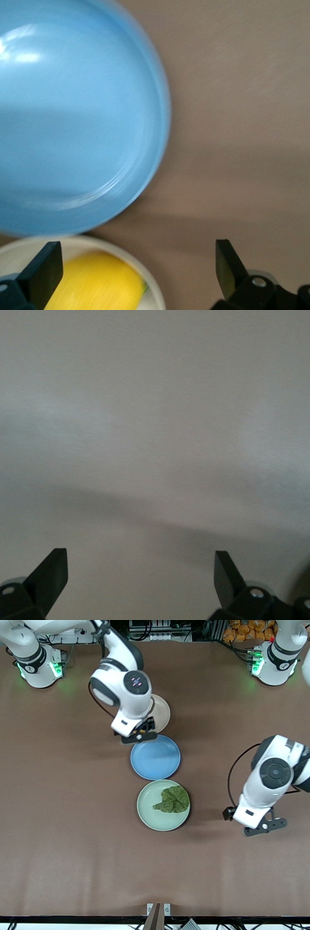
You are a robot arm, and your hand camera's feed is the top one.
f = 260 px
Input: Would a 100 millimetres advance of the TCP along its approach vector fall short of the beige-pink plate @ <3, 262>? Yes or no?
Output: No
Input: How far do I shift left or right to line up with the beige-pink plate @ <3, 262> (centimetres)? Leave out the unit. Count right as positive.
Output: -13.4
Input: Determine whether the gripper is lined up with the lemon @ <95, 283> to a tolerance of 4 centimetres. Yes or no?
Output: No
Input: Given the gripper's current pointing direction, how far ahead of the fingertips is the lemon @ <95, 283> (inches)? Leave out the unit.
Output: 1.3
